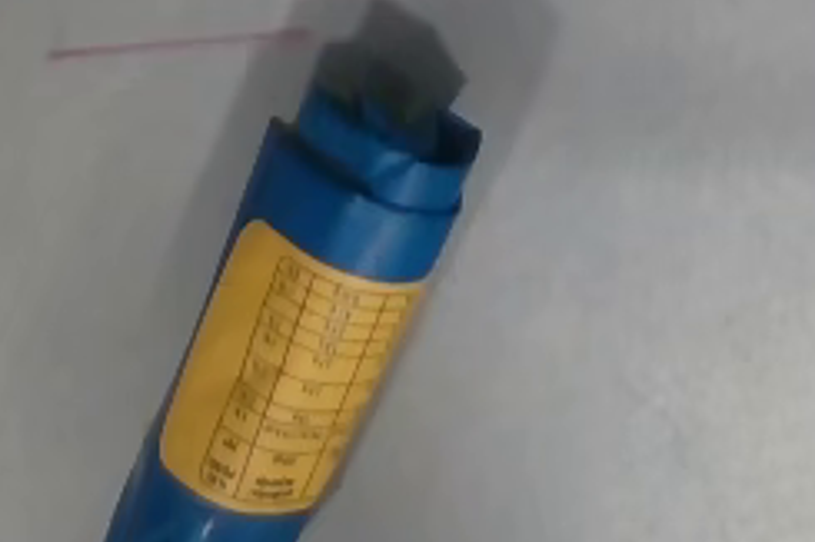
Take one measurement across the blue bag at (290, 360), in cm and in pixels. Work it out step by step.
True size ≈ 3.2 cm
Edge pixels: (200, 321), (374, 396)
Size in the image = √((374 - 200)² + (396 - 321)²) = 189 px
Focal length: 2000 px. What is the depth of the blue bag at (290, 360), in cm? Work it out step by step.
Depth = focal length · true size / size in the image = 2000 · 3.2 / 189 = 33.9 cm
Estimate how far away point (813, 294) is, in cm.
37.3
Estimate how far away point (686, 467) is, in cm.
38.8
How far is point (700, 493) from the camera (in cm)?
39.0
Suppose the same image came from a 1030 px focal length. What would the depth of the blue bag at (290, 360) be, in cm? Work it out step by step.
Depth = focal length · true size / size in the image = 1030 · 3.2 / 189 = 17.4 cm
